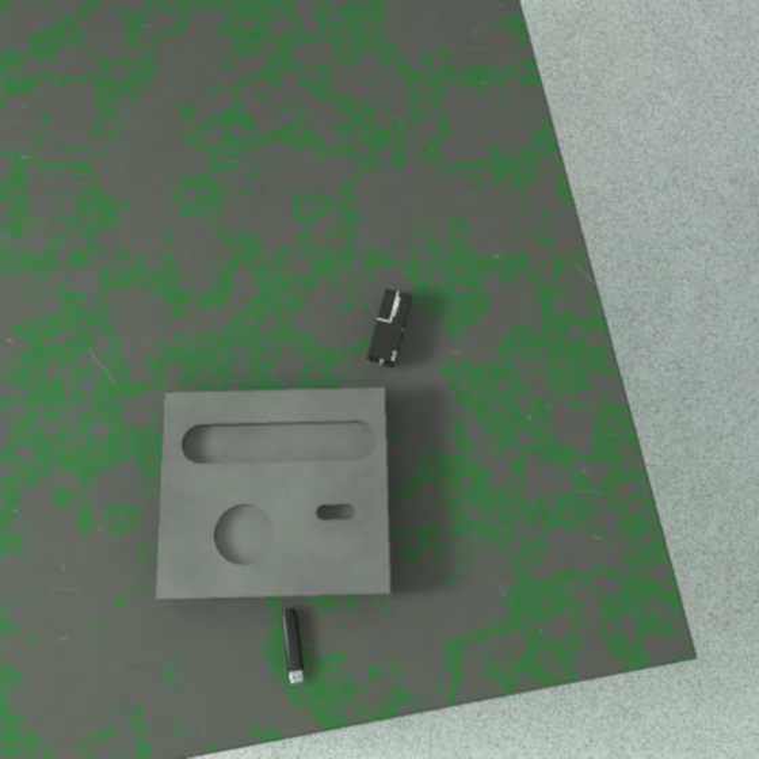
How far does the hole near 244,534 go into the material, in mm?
5
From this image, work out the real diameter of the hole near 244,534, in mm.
39
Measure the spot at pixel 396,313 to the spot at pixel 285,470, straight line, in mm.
136
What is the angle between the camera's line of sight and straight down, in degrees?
16
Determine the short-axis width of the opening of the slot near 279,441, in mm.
27
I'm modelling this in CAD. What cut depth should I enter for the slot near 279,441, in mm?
8
